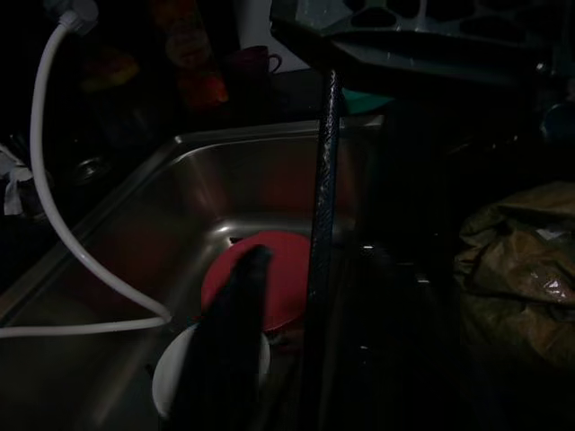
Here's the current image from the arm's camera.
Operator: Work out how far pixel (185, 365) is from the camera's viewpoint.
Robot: 6.9 cm
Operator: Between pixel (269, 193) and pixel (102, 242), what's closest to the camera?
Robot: pixel (102, 242)
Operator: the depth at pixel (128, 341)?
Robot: 51.1 cm
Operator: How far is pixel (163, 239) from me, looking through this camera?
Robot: 58.9 cm
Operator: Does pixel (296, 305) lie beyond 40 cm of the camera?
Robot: yes
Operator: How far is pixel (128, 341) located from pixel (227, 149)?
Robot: 33.3 cm
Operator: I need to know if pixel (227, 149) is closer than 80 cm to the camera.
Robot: yes
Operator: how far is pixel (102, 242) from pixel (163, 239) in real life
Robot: 11.0 cm
